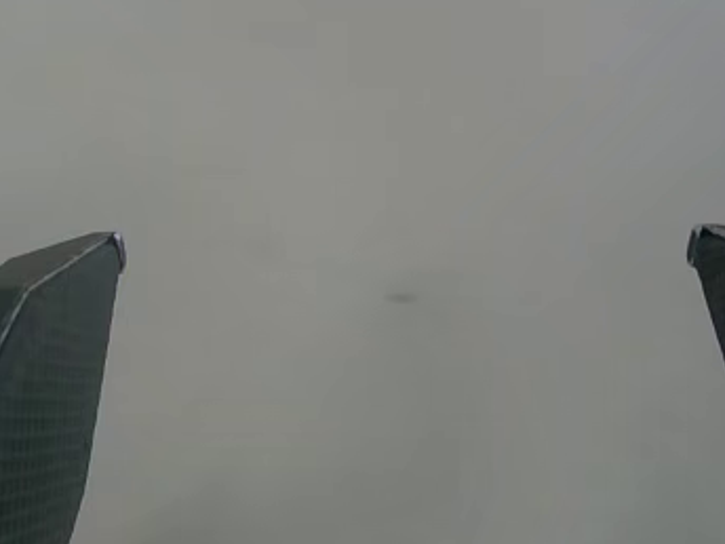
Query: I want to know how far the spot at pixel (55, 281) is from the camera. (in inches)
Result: From where the picture was taken, the spot at pixel (55, 281) is about 3.0 in away.
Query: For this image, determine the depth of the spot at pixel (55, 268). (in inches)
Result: From the look of it, the spot at pixel (55, 268) is 3.1 in from the camera.
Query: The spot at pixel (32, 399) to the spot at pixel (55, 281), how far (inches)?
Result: Taking depth into account, the spot at pixel (32, 399) and the spot at pixel (55, 281) are 0.4 in apart.
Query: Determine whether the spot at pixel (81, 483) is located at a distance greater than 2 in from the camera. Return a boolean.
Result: True
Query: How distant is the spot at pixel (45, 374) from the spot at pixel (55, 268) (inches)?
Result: The distance from the spot at pixel (55, 268) to the spot at pixel (45, 374) is 0.4 in.
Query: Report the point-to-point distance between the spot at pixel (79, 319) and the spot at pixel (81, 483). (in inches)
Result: The actual distance between the spot at pixel (79, 319) and the spot at pixel (81, 483) is close to 0.6 in.
